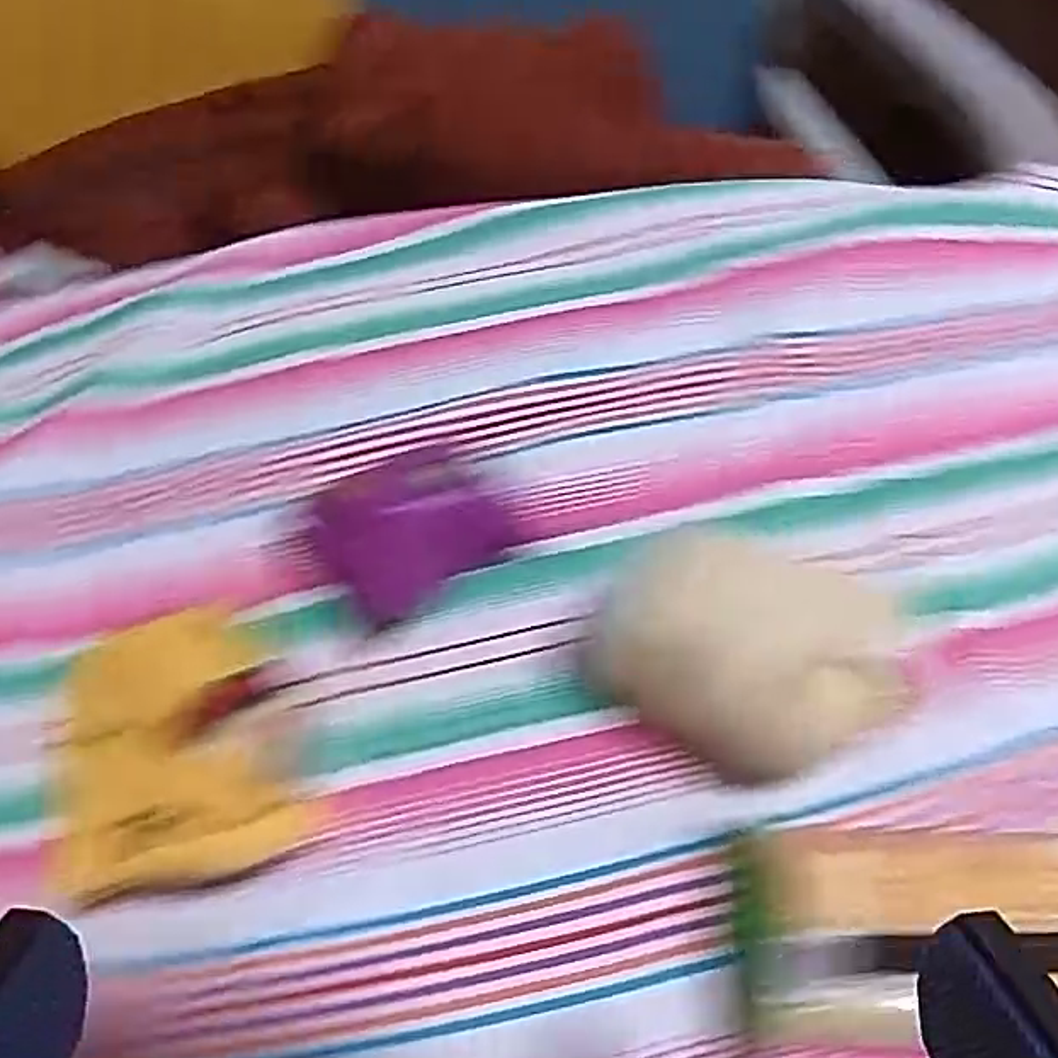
- In a horizontally mirrored copy of this shot, the cream bun-shaped pack sits on which side of the purple wrapper, right or left?
- left
- If the image is rotated 180 degrees, which side of the purple wrapper does the yellow packet at pixel (x=181, y=766) end up on: right or left?
- right
- If I put my fingers on the left side of the yellow packet at pixel (x=181, y=766), from the camera's view, are they between the yellow packet at pixel (x=181, y=766) and the cream bun-shaped pack?
- no
- A scanner reads this picture one horizontal line at a time, beginning with the bottom line. Which of the purple wrapper or the yellow packet at pixel (x=181, y=766) does it reach first?
- the yellow packet
